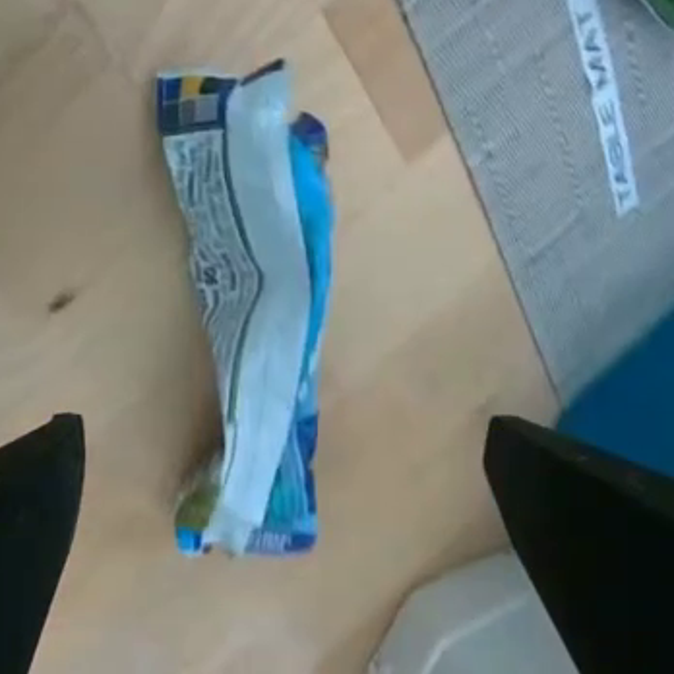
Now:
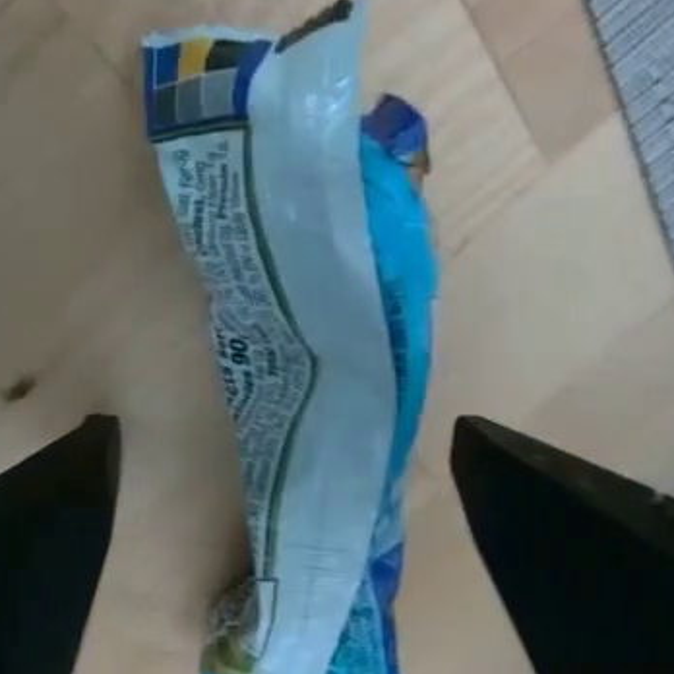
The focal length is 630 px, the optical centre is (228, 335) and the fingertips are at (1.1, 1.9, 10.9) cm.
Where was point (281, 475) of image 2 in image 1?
[239, 354]
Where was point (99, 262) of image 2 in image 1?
[119, 216]
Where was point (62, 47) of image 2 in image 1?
[107, 76]
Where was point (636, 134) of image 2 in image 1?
[461, 148]
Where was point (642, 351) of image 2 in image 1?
[477, 299]
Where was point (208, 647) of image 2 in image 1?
[181, 504]
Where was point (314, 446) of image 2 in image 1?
[260, 333]
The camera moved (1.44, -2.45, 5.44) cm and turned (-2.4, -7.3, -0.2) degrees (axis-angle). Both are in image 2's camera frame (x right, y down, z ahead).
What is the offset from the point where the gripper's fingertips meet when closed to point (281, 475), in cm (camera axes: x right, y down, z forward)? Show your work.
Match in image 1: (239, 354)
Lens distortion: small
With the camera's turn undone = (239, 354) rotated by (2.4, 7.3, 0.2) degrees = (320, 328)
Parallax in y = 328 - 475 = -147 px
Pixels from centre = 328 - 335 = -7 px
Depth = (focal length * move down - pixels from centre * move ahead) / parallax = (630 * (-2.45) - (-7) * 5.44) / (-147) = (-1543.5 - (-38.08)) / (-147) = -1505.42 / (-147) = 10.2 cm
Right of the camera = (x - centre x) * depth / focal length = (281 - 228) * 10.2 / 630 = 0.9 cm
Down from the camera = (y - centre y) * depth / focal length = (475 - 335) * 10.2 / 630 = 2.3 cm
From the fingertips = (right, down, depth) - fingertips = (0.9, 2.3, 10.2) - (1.1, 1.9, 10.9) = (-0.2, 0.4, -0.7) cm
Between the fingers? yes
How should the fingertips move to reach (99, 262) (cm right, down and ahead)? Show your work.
Match in image 1: (119, 216)
Lens distortion: small
With the camera's turn undone = (119, 216) rotated by (2.4, 7.3, 0.2) degrees = (200, 190)
Parallax in x = 200 - 99 = 101 px
Pixels from centre = 200 - 228 = -28 px
Depth = (focal length * move right - pixels from centre * move ahead) / parallax = (630 * 1.44 - (-28) * 5.44) / 101 = (907.2 - (-152.32)) / 101 = 1059.52 / 101 = 10.5 cm
Right of the camera = (x - centre x) * depth / focal length = (99 - 228) * 10.5 / 630 = -2.1 cm
Down from the camera = (y - centre y) * depth / focal length = (262 - 335) * 10.5 / 630 = -1.2 cm
From the fingertips = (right, down, depth) - fingertips = (-2.1, -1.2, 10.5) - (1.1, 1.9, 10.9) = (-3.2, -3.1, -0.4) cm
Between the fingers? no
